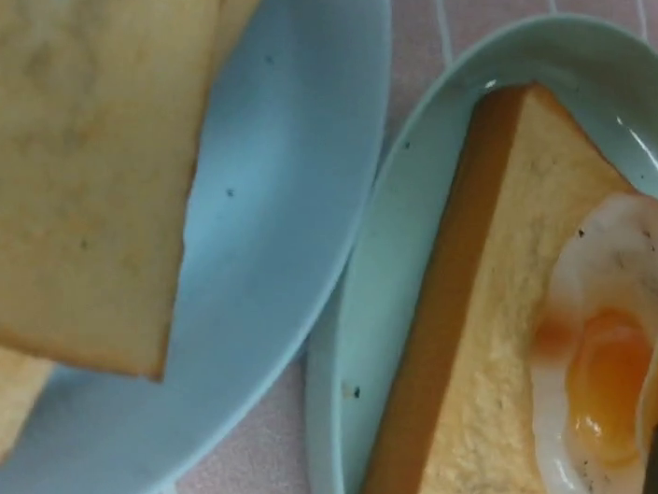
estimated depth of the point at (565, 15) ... 202 mm.
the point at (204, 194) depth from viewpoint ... 154 mm.
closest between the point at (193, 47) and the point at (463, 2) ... The point at (193, 47).
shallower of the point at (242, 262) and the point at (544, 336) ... The point at (242, 262).
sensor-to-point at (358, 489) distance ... 172 mm.
